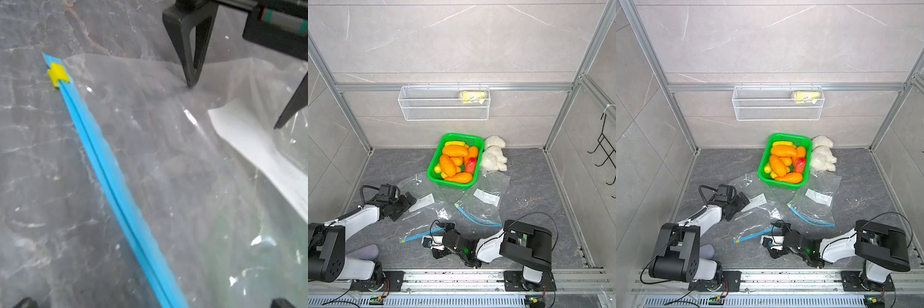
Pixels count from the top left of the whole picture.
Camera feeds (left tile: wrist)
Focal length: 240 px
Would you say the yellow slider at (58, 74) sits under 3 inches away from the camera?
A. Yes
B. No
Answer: B
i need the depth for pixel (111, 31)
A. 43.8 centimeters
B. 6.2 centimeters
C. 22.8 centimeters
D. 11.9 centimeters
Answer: C
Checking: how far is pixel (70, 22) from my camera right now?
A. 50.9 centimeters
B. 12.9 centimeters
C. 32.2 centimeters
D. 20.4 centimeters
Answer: D
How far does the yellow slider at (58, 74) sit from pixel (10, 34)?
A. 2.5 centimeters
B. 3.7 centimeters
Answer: B
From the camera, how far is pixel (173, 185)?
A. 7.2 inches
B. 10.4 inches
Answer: A
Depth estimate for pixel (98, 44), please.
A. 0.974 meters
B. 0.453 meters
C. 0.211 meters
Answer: C
